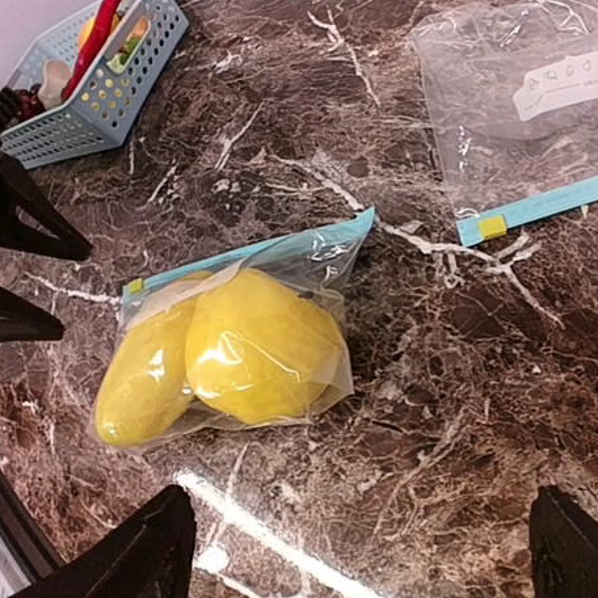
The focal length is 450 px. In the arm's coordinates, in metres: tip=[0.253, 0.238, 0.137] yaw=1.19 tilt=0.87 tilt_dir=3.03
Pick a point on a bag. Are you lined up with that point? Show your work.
Bag: at (572, 96)
Where the gripper would land if lowered vertically: (440, 485)
Error right in the image ≈ 0.105 m
Error up in the image ≈ 0.217 m
Image right, in the arm's axes = (cos(yaw), sin(yaw)) = (cos(1.19), sin(1.19)) = (0.372, 0.928)
Image up, in the arm's axes = (-sin(yaw), cos(yaw)) = (-0.928, 0.372)
Move = error right × image right + error up × image up = 0.105 × (0.372, 0.928) + 0.217 × (-0.928, 0.372) = (-0.162, 0.178) m
New position = tip + move = (0.253, 0.238) + (-0.162, 0.178) = (0.091, 0.416) m
Length of the move = √((-0.162)² + 0.178²) = 0.241 m
Lined up (within 0.02 m)? 0.241 ≥ 0.02, so no
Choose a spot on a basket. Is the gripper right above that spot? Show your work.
Basket: at (93, 122)
Where the gripper would land if lowered vertically: (440, 485)
Error right in the image ≈ -0.292 m
Error up in the image ≈ 0.294 m
Image right, in the arm's axes = (cos(yaw), sin(yaw)) = (cos(1.19), sin(1.19)) = (0.372, 0.928)
Image up, in the arm's axes = (-sin(yaw), cos(yaw)) = (-0.928, 0.372)
Move = error right × image right + error up × image up = -0.292 × (0.372, 0.928) + 0.294 × (-0.928, 0.372) = (-0.381, -0.162) m
New position = tip + move = (0.253, 0.238) + (-0.381, -0.162) = (-0.128, 0.076) m
Length of the move = √((-0.381)² + (-0.162)²) = 0.414 m
Lined up (within 0.02 m)? 0.414 ≥ 0.02, so no
